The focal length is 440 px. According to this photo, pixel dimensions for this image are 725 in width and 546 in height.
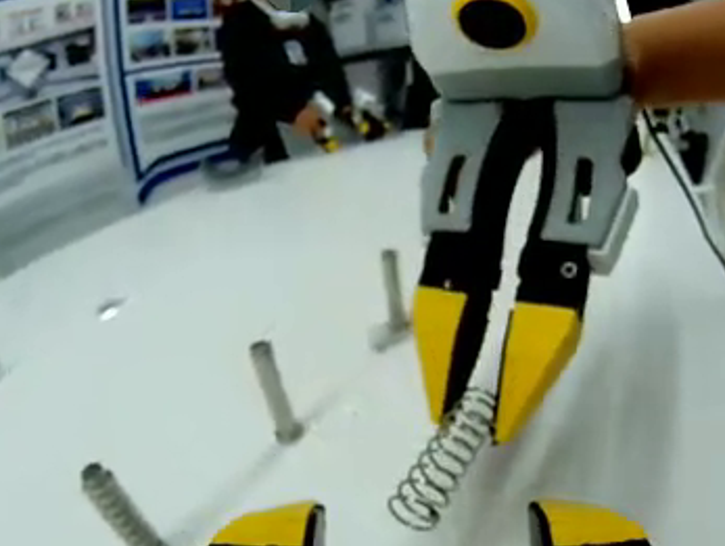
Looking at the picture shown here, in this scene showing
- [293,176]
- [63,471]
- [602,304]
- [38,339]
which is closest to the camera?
[63,471]

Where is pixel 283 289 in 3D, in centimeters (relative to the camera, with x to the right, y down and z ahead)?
(-7.6, 1.5, 42.0)

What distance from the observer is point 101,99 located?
1831 mm

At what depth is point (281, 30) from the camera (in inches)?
55.38

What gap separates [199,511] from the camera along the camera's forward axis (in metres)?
0.19

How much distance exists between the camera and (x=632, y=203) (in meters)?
0.13

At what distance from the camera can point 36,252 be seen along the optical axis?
84.9 centimetres

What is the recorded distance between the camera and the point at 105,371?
1.064ft

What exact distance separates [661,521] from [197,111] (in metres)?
2.66

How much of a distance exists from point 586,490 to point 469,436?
78 mm

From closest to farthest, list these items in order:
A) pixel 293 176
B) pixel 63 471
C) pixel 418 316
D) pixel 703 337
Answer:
1. pixel 418 316
2. pixel 63 471
3. pixel 703 337
4. pixel 293 176

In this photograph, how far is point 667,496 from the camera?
14.1cm

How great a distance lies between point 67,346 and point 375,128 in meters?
1.39

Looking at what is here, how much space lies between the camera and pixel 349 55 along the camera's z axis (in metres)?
2.73

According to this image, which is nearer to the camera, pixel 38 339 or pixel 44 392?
pixel 44 392

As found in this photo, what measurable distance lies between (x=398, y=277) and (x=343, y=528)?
176mm

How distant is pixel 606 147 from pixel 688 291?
0.25m

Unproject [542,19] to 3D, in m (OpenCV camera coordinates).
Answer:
(0.053, -0.081, 0.115)

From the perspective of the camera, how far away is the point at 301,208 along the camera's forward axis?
0.73 meters

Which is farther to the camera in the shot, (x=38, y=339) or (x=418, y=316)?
(x=38, y=339)

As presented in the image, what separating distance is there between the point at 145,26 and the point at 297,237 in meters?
2.17

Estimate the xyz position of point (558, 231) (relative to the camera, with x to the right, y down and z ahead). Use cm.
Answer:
(6.4, -1.4, 13.5)
